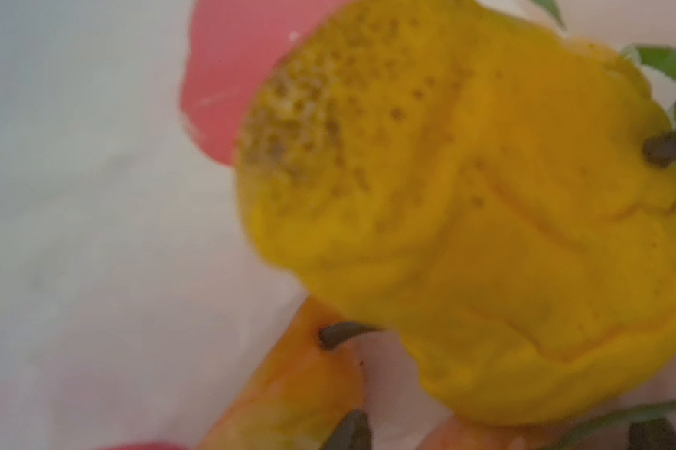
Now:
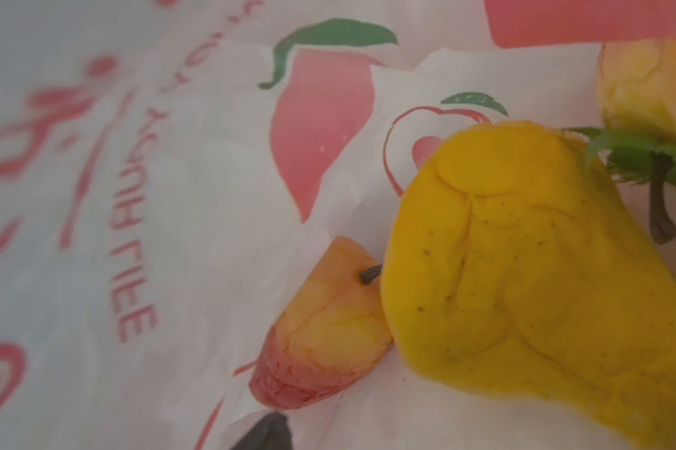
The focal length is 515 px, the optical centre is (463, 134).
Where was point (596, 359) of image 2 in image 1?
moved
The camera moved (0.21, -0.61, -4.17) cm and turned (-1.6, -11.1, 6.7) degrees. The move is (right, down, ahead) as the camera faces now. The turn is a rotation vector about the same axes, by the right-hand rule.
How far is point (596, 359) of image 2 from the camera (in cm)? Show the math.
In image 1: it moved, so can't triangulate
Depth ≈ 10.7 cm
